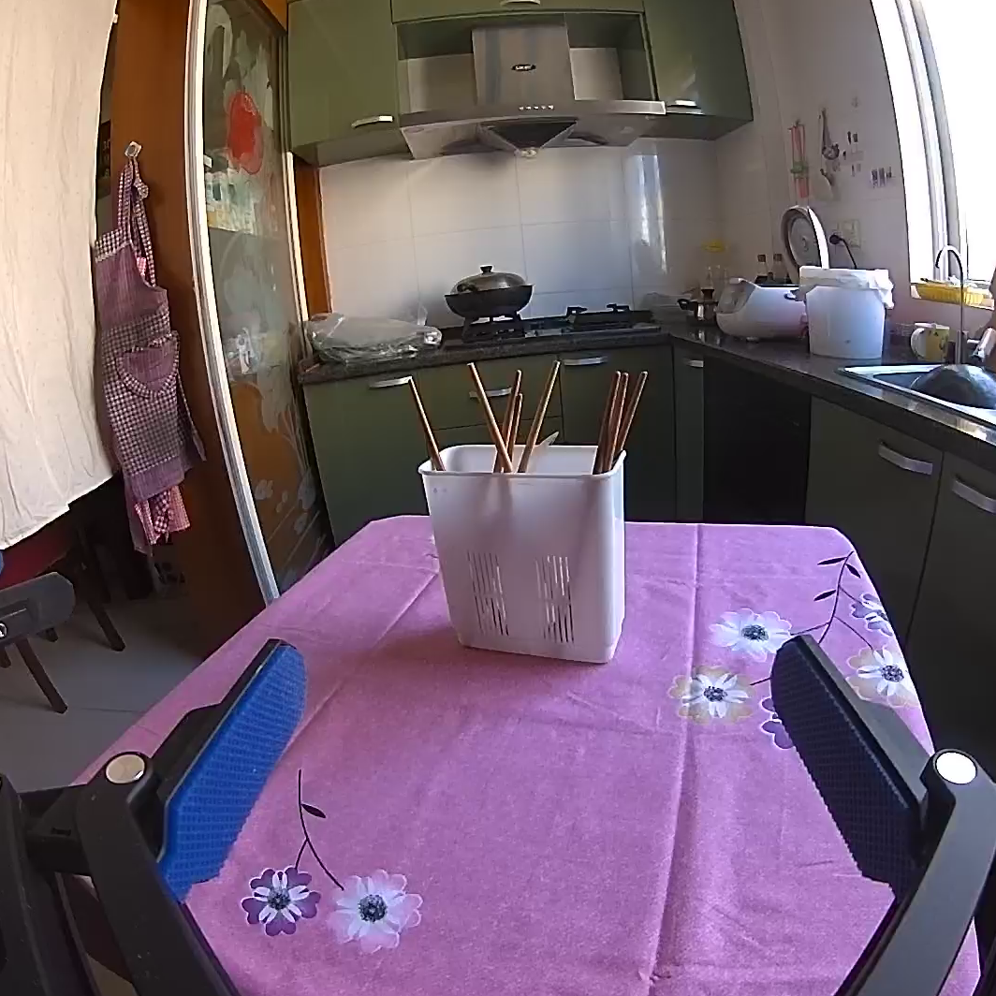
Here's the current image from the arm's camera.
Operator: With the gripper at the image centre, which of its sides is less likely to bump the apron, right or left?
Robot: Right.
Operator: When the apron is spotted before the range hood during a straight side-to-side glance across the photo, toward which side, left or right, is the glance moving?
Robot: Right.
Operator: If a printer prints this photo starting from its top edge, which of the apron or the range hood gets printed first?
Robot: The range hood.
